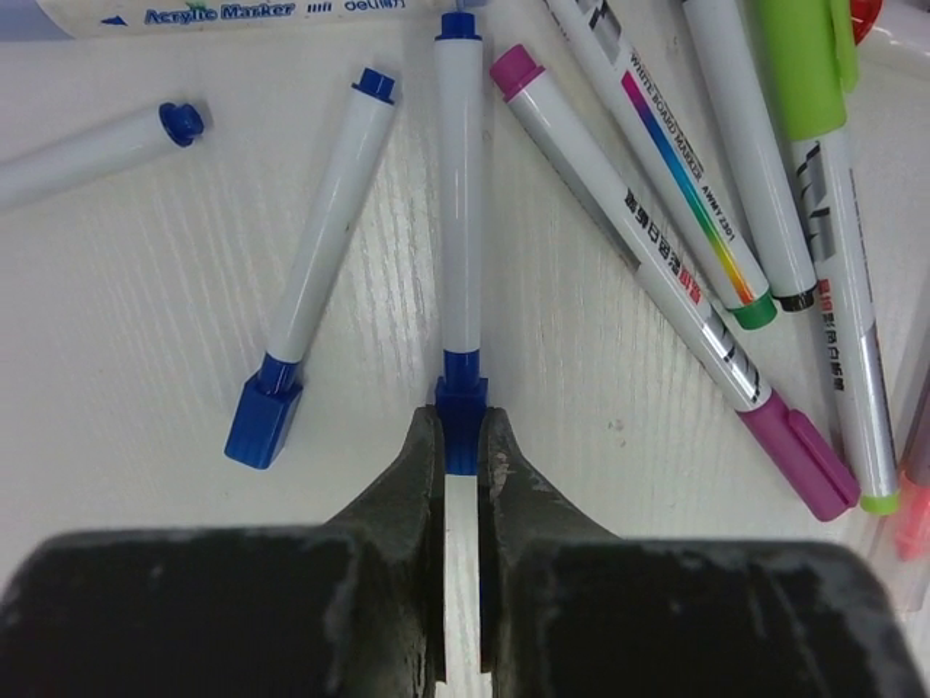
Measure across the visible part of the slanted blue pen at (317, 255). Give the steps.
True size: about 10.2 cm
Opposite edges: (248, 464), (377, 74)
Size in the image = sqrt((377 - 248)^2 + (464 - 74)^2) = 411 px
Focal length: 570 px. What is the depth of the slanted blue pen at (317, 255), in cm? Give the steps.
Depth = focal length * true size / size in the image = 570 * 10.2 / 411 = 14.1 cm
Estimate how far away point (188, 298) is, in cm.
14.7
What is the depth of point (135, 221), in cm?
14.0
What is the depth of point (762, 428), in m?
0.138
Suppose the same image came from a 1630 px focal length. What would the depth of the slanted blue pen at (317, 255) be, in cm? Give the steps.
Depth = focal length * true size / size in the image = 1630 * 10.2 / 411 = 40.5 cm
